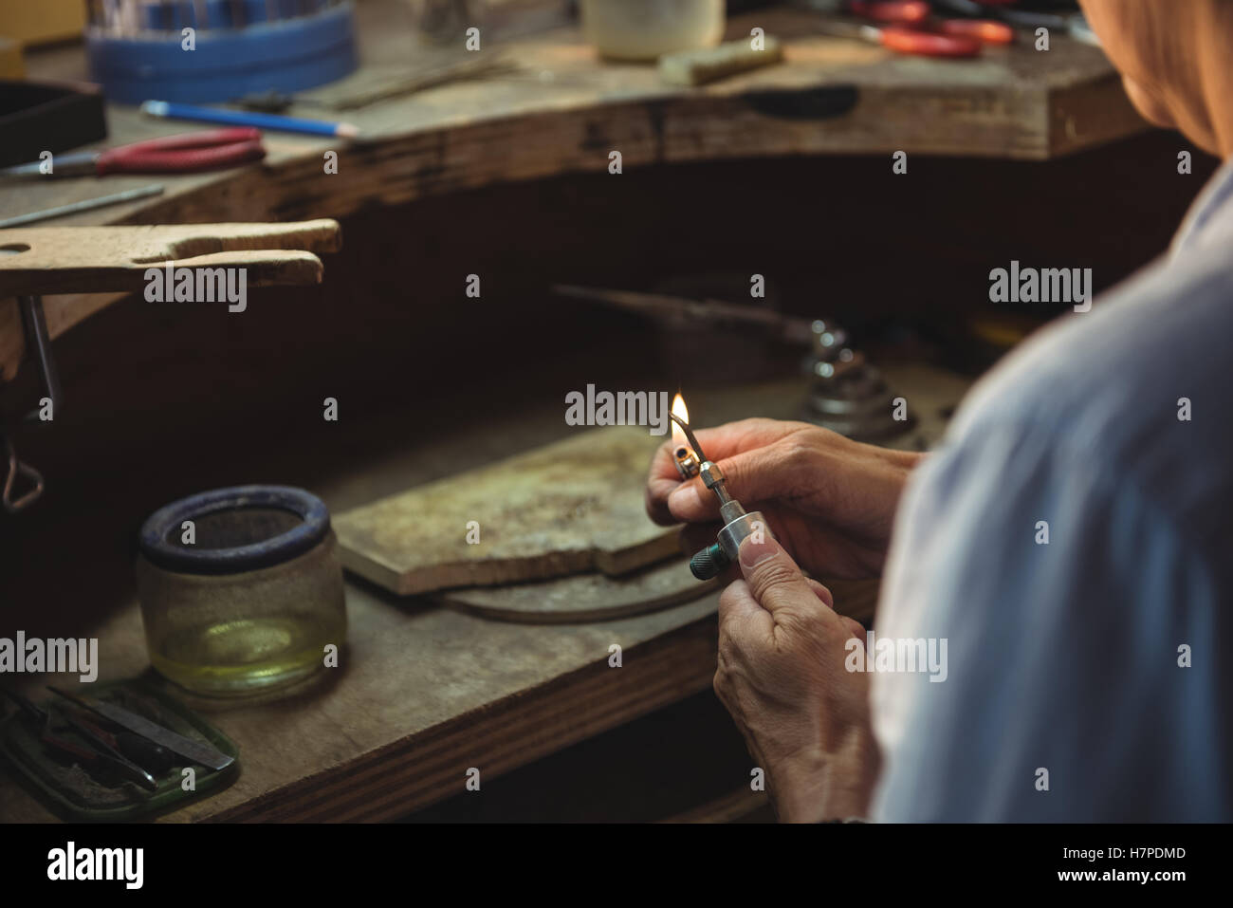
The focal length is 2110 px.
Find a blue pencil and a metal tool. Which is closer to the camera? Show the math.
Blue pencil: at (246, 119), depth ≈ 136.5 cm
Metal tool: at (151, 731), depth ≈ 112.1 cm
Comparison: 112.1 < 136.5
Answer: metal tool
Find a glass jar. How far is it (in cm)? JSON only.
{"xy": [241, 590], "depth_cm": 115.7}
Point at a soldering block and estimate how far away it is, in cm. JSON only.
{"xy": [718, 62], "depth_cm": 146.0}
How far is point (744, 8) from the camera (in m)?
1.68
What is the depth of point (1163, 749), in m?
0.77
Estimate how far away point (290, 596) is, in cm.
117.1
